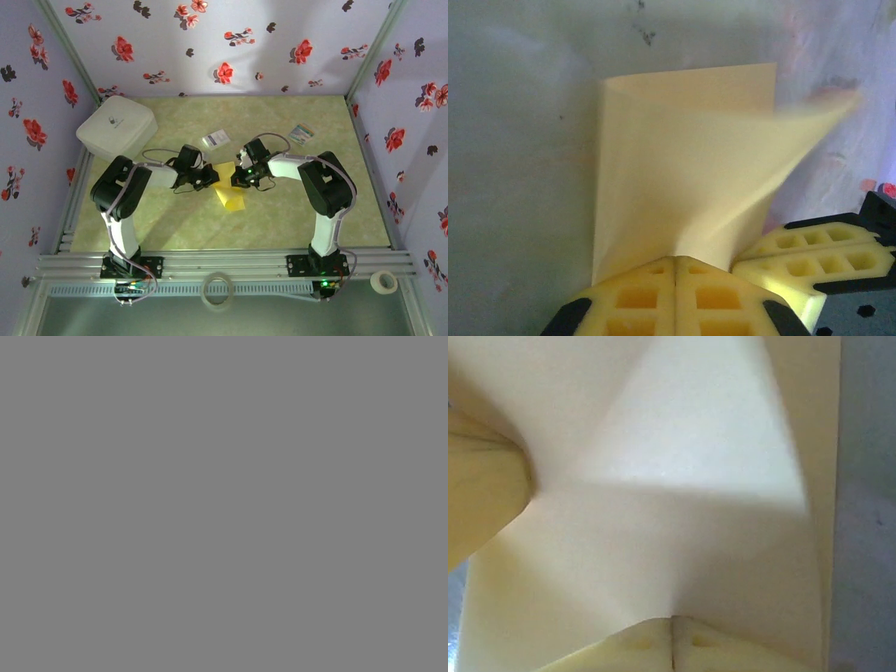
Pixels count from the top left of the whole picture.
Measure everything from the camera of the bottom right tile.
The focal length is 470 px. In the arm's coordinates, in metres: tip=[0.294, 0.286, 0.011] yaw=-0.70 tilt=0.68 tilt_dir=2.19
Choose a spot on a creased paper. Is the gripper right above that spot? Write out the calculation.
Creased paper: pixel (638, 348)
Spot straight below the gripper: (679, 635)
Error right in the picture ~ -0.006 m
Error up in the picture ~ 0.057 m
Picture right, in the arm's axes = (cos(yaw), sin(yaw)) = (cos(-0.70), sin(-0.70)) = (0.765, -0.644)
Picture up, in the arm's axes = (-sin(yaw), cos(yaw)) = (0.644, 0.765)
Move = error right * picture right + error up * picture up = -0.006 * (0.765, -0.644) + 0.057 * (0.644, 0.765) = (0.032, 0.047) m
Goal = tip + move = (0.294, 0.286) + (0.032, 0.047) = (0.326, 0.333) m
Distance to move = sqrt(0.032**2 + 0.047**2) = 0.057 m
Lined up (within 0.02 m)? 0.057 >= 0.02, so no
